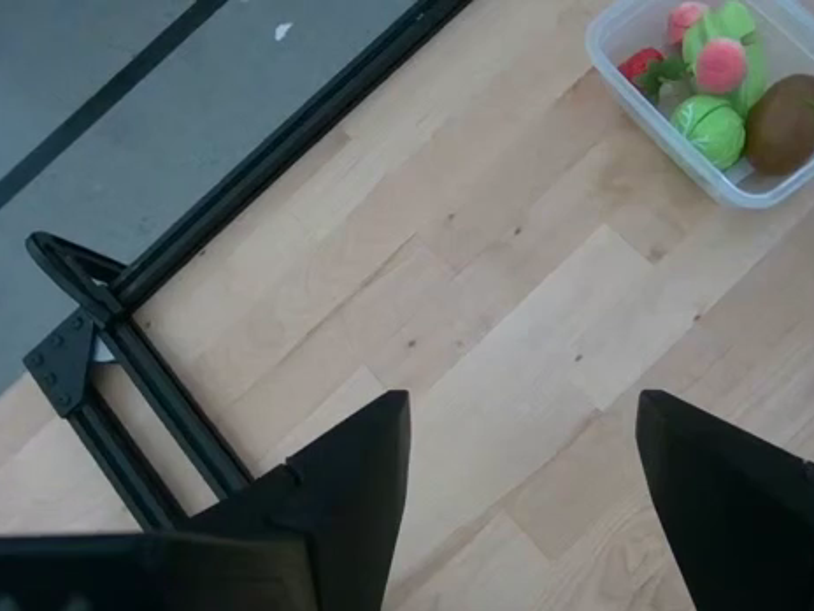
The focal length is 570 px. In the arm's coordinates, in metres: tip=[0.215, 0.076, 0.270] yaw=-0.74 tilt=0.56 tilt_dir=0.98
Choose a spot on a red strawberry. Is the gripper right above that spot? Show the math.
Red strawberry: pixel (642, 69)
Where the gripper would land: (534, 436)
Offset right in the image ~ 0.082 m
Offset up in the image ~ 0.251 m
Image right, in the arm's axes = (cos(yaw), sin(yaw)) = (cos(-0.74), sin(-0.74)) = (0.738, -0.674)
Image up, in the arm's axes = (-sin(yaw), cos(yaw)) = (0.674, 0.738)
Move = offset right * image right + offset up * image up = 0.082 * (0.738, -0.674) + 0.251 * (0.674, 0.738) = (0.230, 0.130) m
New position = tip + move = (0.215, 0.076) + (0.230, 0.130) = (0.445, 0.206) m
Distance to move = sqrt(0.230**2 + 0.130**2) = 0.264 m
Lined up (within 0.02 m)? 0.264 >= 0.02, so no
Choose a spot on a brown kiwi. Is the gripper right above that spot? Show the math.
Brown kiwi: pixel (788, 116)
Where the gripper would land: (534, 436)
Offset right in the image ~ 0.164 m
Offset up in the image ~ 0.194 m
Image right, in the arm's axes = (cos(yaw), sin(yaw)) = (cos(-0.74), sin(-0.74)) = (0.738, -0.674)
Image up, in the arm's axes = (-sin(yaw), cos(yaw)) = (0.674, 0.738)
Move = offset right * image right + offset up * image up = 0.164 * (0.738, -0.674) + 0.194 * (0.674, 0.738) = (0.252, 0.033) m
New position = tip + move = (0.215, 0.076) + (0.252, 0.033) = (0.467, 0.109) m
Distance to move = sqrt(0.252**2 + 0.033**2) = 0.254 m
Lined up (within 0.02 m)? 0.254 >= 0.02, so no
